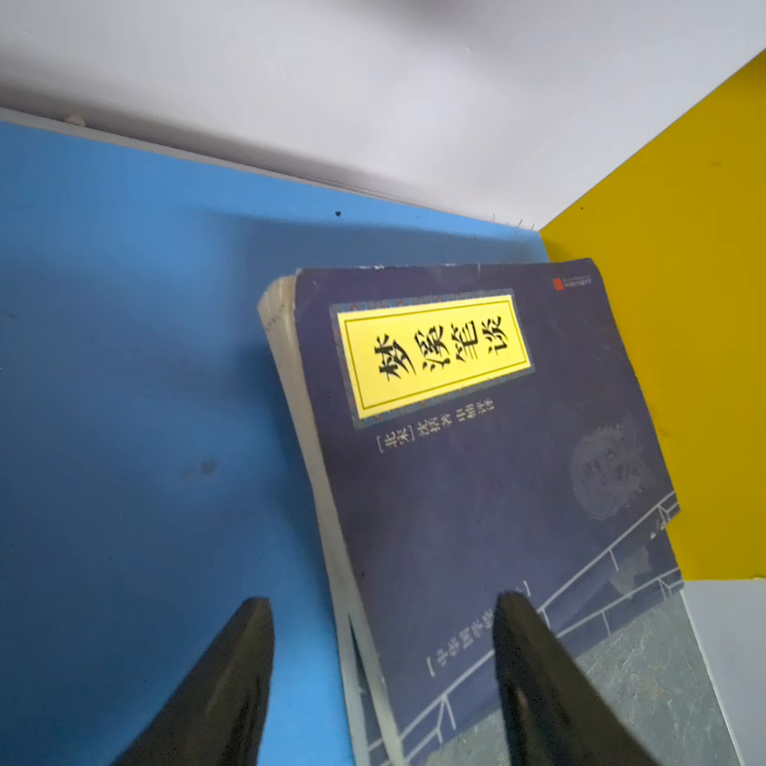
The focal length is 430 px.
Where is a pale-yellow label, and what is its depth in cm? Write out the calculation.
Location: (420, 352)
Edge pixels: (421, 304), (445, 393)
Size in the image = √((445 - 421)² + (393 - 304)²) = 92 px
True size ≈ 3.0 cm
Depth = focal length × true size / size in the image = 430 × 3.0 / 92 = 14.0 cm
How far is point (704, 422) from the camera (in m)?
0.200
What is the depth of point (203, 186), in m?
0.157
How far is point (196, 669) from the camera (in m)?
0.072
